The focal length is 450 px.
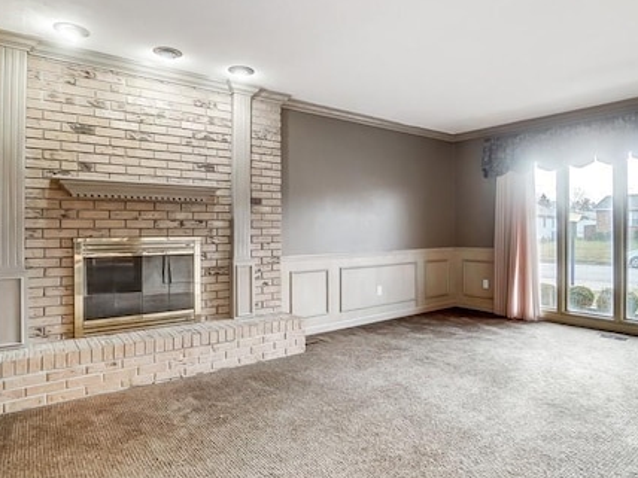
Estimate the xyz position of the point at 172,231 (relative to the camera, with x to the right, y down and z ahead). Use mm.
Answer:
(-1233, -67, 3988)

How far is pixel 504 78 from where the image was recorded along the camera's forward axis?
12.6ft

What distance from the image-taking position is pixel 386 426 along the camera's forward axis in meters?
2.64

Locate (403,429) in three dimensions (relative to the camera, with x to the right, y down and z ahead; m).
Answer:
(0.49, 1.10, 2.60)

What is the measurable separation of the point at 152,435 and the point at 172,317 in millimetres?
1426

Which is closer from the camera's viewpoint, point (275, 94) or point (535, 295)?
point (275, 94)

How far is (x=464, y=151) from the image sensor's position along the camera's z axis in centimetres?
621

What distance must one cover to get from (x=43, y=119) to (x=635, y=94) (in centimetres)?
524

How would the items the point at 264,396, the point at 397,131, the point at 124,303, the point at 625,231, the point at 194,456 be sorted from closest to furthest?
the point at 194,456, the point at 264,396, the point at 124,303, the point at 625,231, the point at 397,131

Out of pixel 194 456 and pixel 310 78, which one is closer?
pixel 194 456

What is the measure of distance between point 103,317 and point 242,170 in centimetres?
168

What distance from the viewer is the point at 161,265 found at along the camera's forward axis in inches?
156

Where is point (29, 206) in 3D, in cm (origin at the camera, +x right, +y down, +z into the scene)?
(-205, -24, 343)

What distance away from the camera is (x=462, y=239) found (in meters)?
6.26

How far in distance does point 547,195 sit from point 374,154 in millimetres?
2211

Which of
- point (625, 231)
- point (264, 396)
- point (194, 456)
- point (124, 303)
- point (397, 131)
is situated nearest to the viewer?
point (194, 456)

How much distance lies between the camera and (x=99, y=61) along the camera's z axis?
3.62m

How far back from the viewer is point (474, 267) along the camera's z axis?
6098 mm

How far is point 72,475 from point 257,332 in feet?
6.31

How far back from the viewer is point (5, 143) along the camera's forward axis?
3.31m

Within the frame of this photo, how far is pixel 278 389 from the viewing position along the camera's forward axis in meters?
3.35

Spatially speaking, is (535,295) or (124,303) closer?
(124,303)

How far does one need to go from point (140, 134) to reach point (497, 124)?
165 inches
